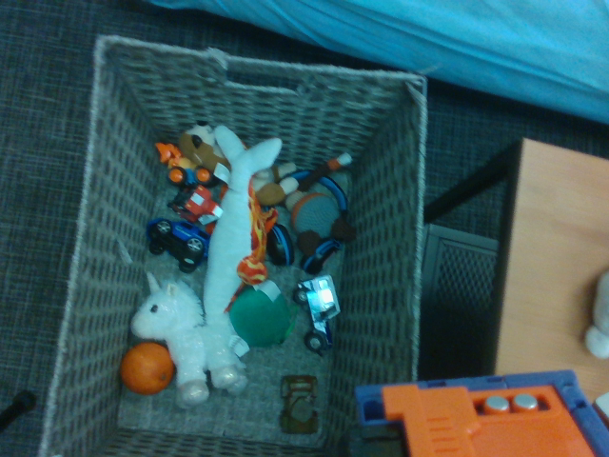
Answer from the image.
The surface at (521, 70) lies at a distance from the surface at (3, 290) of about 0.845m.
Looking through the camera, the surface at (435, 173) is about 1.001m away.
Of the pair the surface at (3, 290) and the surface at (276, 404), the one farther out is the surface at (3, 290).
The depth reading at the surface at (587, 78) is 0.835m.
